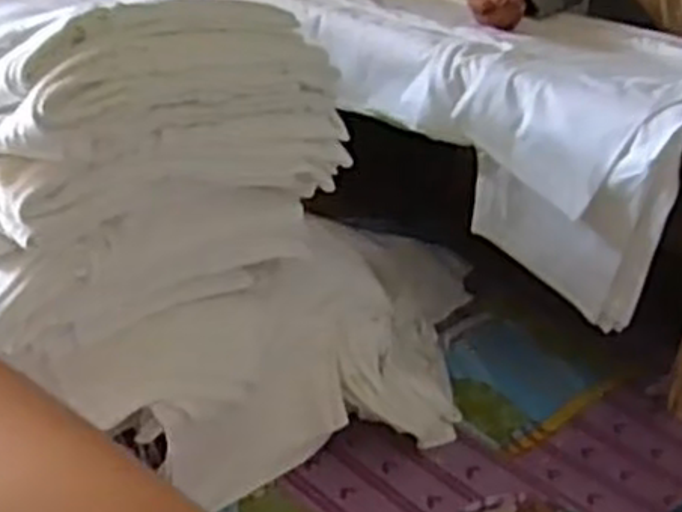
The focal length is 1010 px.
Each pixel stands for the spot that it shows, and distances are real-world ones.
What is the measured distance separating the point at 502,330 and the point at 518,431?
208 millimetres

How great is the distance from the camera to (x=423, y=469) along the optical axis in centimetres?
108.1

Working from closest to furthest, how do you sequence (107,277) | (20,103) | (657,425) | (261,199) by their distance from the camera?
(20,103), (107,277), (261,199), (657,425)

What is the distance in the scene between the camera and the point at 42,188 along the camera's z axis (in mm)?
827

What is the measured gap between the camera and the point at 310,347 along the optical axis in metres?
1.079

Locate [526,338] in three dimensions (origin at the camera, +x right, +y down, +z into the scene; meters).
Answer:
(0.240, 0.107, 1.292)

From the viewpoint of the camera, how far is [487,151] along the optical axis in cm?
110.8

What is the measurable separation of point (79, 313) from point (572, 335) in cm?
66.6

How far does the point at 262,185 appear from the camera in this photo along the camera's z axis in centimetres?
98.5

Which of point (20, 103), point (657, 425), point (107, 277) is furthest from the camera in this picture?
point (657, 425)

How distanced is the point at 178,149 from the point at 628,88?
0.467 m

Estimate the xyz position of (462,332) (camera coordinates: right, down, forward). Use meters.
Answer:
(0.157, 0.097, 1.286)

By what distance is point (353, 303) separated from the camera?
3.709ft

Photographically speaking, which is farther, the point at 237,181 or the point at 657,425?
the point at 657,425

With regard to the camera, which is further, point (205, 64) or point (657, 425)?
point (657, 425)

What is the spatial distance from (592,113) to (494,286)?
44.8cm

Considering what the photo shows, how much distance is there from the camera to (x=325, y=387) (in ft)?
3.538

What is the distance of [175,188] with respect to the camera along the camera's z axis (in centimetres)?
90.7

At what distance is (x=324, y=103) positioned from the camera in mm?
1034

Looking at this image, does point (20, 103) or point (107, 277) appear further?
point (107, 277)

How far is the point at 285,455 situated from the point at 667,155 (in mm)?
500

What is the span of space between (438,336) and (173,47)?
535 mm

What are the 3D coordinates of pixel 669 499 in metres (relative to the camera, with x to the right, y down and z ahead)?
(0.344, 0.258, 1.022)
